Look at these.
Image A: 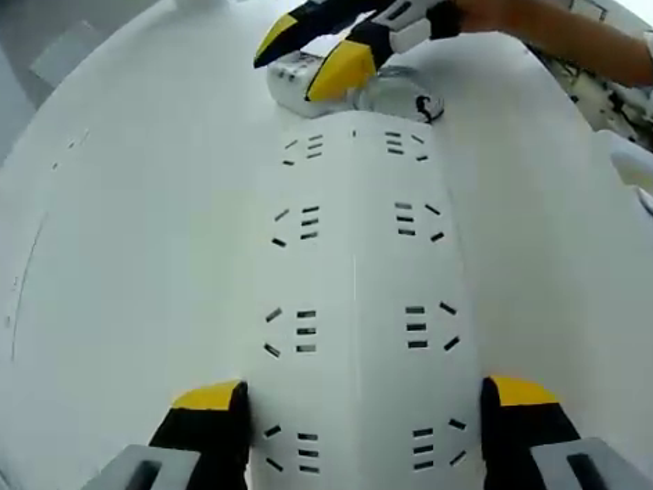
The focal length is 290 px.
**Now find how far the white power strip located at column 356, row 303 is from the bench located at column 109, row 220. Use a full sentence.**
The estimated distance from the white power strip located at column 356, row 303 to the bench located at column 109, row 220 is 20.1 cm.

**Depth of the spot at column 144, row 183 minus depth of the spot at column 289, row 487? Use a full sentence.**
Compared with the spot at column 289, row 487, the spot at column 144, row 183 is farther from the lens by 11.8 cm.

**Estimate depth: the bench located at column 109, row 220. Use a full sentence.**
The camera sees the bench located at column 109, row 220 at a depth of 18.2 cm.

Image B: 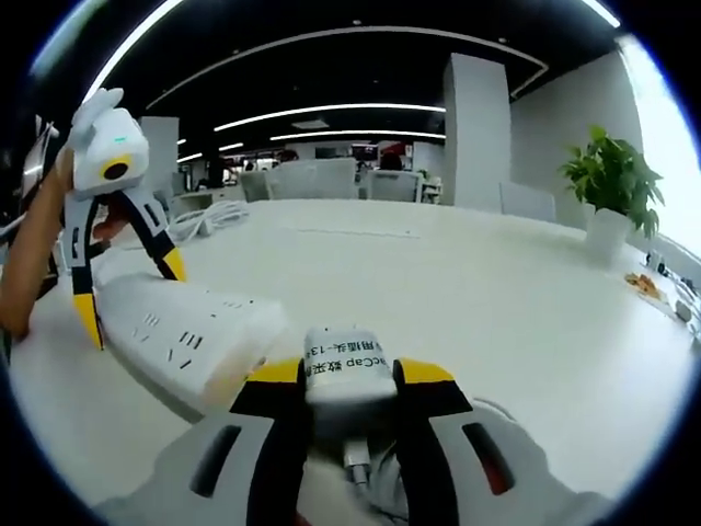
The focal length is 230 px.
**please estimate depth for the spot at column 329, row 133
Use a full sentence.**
The spot at column 329, row 133 sits 454.6 cm from the camera.

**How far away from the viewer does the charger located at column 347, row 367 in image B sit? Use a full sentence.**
From the lens, the charger located at column 347, row 367 in image B is about 8.6 cm away.

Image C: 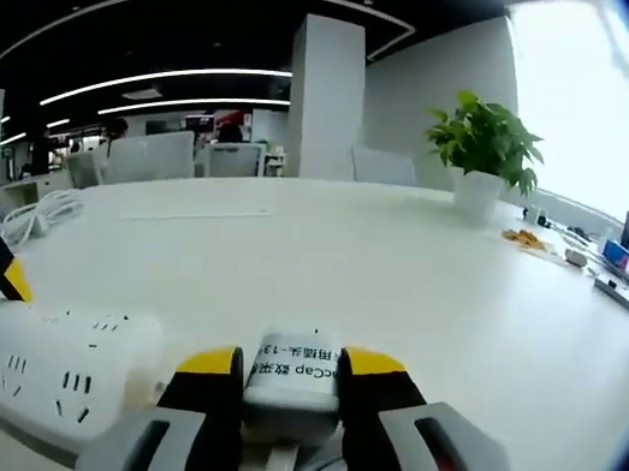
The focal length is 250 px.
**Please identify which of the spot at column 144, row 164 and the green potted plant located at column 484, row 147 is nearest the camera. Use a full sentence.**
The nearer to the camera, of the spot at column 144, row 164 and the green potted plant located at column 484, row 147, is the green potted plant located at column 484, row 147.

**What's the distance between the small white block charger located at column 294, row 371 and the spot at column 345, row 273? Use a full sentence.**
The estimated distance from the spot at column 345, row 273 to the small white block charger located at column 294, row 371 is 16.4 cm.

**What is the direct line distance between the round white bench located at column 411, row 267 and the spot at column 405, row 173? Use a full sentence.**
The distance separating the round white bench located at column 411, row 267 and the spot at column 405, row 173 is roughly 128.9 cm.

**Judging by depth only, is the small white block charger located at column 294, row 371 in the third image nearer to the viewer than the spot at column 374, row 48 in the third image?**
yes

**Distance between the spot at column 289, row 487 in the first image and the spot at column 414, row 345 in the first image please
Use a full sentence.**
The real-world distance between the spot at column 289, row 487 in the first image and the spot at column 414, row 345 in the first image is approximately 6.9 cm.

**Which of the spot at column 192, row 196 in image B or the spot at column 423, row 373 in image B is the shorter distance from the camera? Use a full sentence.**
Comparing the spot at column 192, row 196 in image B with the spot at column 423, row 373 in image B, the nearer to the camera is the spot at column 423, row 373 in image B.

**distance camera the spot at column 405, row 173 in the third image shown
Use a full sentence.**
The spot at column 405, row 173 in the third image shown lies at roughly 140.9 cm from the camera.

